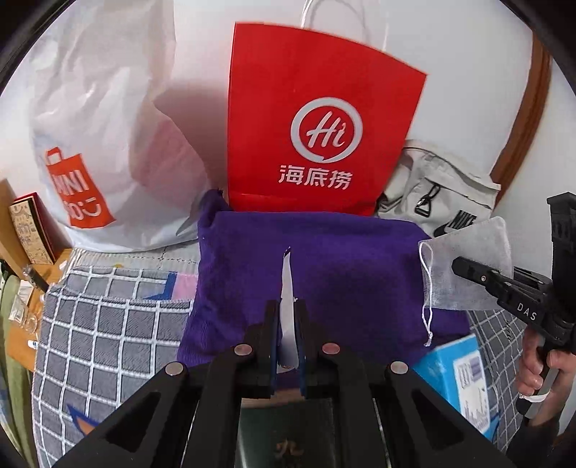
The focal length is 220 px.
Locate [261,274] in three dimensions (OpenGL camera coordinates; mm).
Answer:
(-27, -30, -265)

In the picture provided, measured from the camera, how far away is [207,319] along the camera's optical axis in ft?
0.609

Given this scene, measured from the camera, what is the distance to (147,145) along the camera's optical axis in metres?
0.152

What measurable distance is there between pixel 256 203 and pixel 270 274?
4.06 inches

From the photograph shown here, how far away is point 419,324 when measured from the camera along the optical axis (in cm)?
25.0

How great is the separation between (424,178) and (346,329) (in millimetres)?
269

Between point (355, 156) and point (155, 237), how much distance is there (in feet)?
0.870

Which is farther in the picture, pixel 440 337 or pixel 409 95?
pixel 440 337

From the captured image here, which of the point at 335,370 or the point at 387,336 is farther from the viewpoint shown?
the point at 387,336

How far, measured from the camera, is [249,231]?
0.285 m

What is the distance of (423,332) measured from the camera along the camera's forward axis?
0.243 metres

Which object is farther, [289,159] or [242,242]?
[242,242]

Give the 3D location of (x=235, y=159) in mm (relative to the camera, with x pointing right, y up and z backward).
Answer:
(-59, 110, -249)

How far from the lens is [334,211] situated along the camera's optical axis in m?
0.318

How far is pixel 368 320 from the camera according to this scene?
0.246 metres

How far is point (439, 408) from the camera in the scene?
0.040 meters

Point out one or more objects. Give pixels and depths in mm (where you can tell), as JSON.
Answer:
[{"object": "pale Nike bag", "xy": [439, 194], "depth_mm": 302}, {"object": "grey checked cover", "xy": [108, 324], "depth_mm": 187}, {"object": "red paper bag", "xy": [317, 108], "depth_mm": 202}, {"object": "purple cloth", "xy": [342, 259], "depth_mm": 300}, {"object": "white plastic bag", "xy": [101, 119]}, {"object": "mask", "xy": [472, 245], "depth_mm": 155}]

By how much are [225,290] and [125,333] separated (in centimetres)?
13.2
